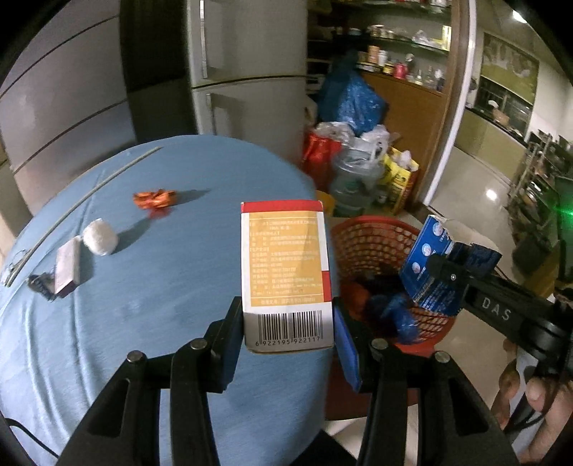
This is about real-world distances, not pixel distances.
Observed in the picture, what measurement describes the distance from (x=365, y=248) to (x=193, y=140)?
19.86 inches

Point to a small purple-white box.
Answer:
(68,267)

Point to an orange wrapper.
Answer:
[154, 199]

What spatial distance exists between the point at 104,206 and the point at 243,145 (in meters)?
0.334

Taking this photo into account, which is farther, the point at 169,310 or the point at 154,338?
the point at 169,310

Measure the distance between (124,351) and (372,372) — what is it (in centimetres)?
22.4

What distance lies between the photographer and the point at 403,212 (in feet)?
4.181

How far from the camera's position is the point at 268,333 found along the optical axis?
0.101 m

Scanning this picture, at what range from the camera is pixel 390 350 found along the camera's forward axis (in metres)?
0.071

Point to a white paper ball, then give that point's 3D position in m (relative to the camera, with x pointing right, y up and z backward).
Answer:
(100, 242), at (-0.251, 0.004, -0.220)

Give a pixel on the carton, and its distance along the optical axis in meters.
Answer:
(418, 276), 0.187 meters

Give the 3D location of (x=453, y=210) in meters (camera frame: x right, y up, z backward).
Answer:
(1.328, 0.278, -1.359)

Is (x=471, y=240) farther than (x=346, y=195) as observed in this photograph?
No

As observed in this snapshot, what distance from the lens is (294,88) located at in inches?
31.80

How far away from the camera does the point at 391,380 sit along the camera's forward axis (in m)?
0.056

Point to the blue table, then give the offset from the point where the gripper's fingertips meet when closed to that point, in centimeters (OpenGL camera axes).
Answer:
(172, 287), offset (-12.3, -1.0, -8.3)

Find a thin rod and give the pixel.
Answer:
(90,194)

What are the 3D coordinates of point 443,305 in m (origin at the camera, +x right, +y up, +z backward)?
(0.161, -0.061, -0.176)

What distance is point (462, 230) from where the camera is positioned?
0.517ft

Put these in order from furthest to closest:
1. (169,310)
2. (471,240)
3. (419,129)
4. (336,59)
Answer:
1. (336,59)
2. (419,129)
3. (169,310)
4. (471,240)

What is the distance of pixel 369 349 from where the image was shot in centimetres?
7.6

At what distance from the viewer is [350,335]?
86 mm

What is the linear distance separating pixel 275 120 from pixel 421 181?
90.5cm
